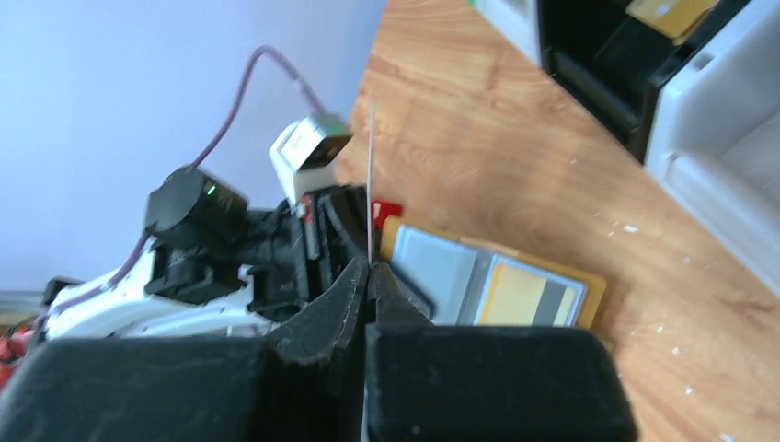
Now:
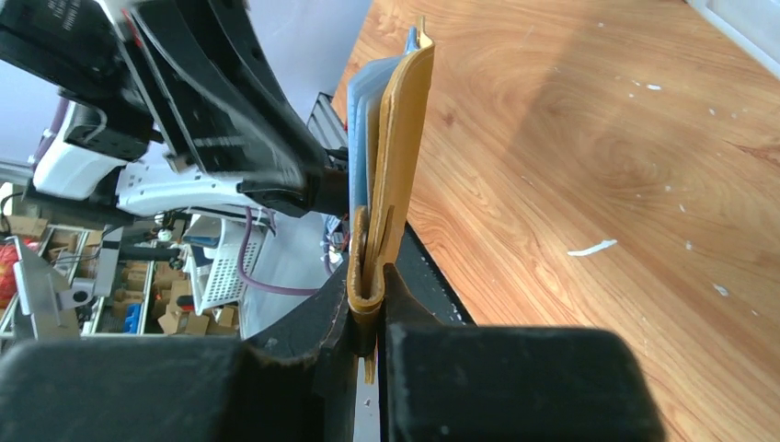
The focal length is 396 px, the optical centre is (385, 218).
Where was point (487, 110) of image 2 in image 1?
[478, 226]
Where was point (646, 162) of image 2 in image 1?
[635, 301]
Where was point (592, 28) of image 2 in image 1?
[566, 163]
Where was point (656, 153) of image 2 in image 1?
[643, 293]
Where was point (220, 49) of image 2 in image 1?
moved
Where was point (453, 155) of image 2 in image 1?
hidden
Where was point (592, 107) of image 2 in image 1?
[577, 239]
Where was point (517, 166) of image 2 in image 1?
hidden
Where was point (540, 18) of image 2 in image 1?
[517, 145]
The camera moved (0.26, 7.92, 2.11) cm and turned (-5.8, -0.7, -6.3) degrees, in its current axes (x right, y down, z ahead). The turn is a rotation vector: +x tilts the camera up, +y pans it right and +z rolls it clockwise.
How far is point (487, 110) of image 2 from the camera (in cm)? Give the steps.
Match in image 1: (478, 226)
Lens distortion: small
Corrected for the turn = (478, 226) rotated by (5.8, 0.7, 6.3) degrees = (484, 196)
Shift in y = 196 − 110 = 86 px
Pixels from centre = 196 − 218 = -22 px
Depth = (focal length × move down − pixels from centre × move ahead) / shift = (396 × 7.92 − (-22) × 2.11) / 86 = (3136.32 − (-46.42)) / 86 = 3182.74 / 86 = 37.0 cm
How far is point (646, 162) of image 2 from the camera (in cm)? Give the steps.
Match in image 1: (635, 301)
Lens distortion: small
Corrected for the turn = (635, 301) rotated by (5.8, 0.7, 6.3) degrees = (629, 287)
Shift in y = 287 − 162 = 125 px
Pixels from centre = 287 − 218 = 69 px
Depth = (focal length × move down − pixels from centre × move ahead) / shift = (396 × 7.92 − 69 × 2.11) / 125 = (3136.32 − 145.59) / 125 = 2990.73 / 125 = 23.9 cm
